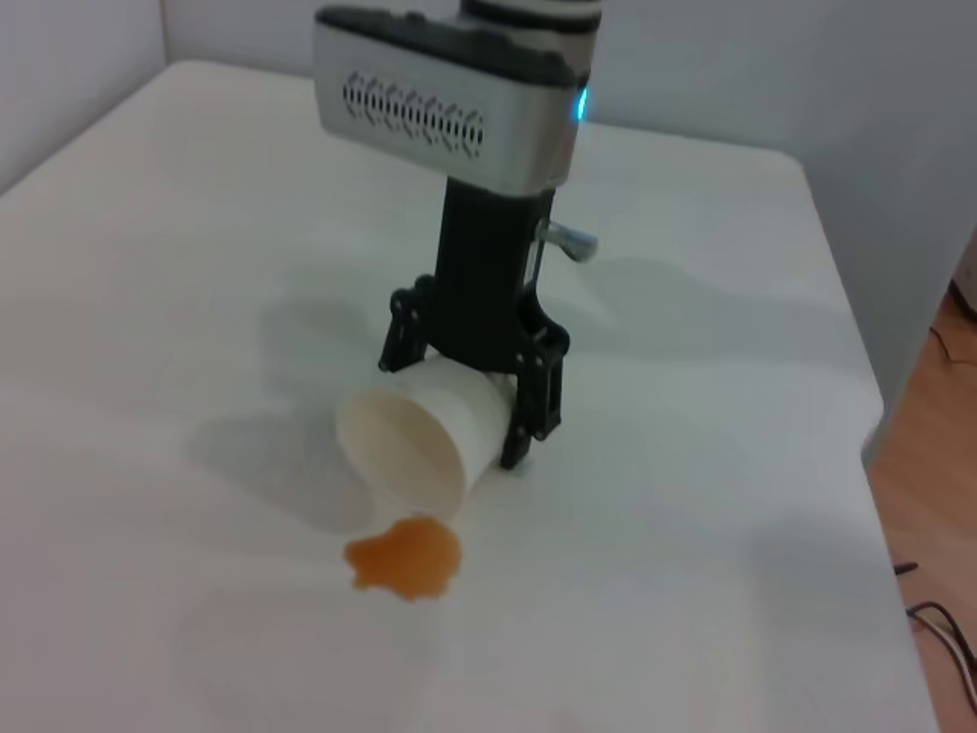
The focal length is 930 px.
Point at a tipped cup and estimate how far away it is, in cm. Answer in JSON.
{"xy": [414, 440], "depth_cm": 44.6}
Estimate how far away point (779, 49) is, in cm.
83.2
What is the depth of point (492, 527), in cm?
44.7
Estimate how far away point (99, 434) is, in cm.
46.6
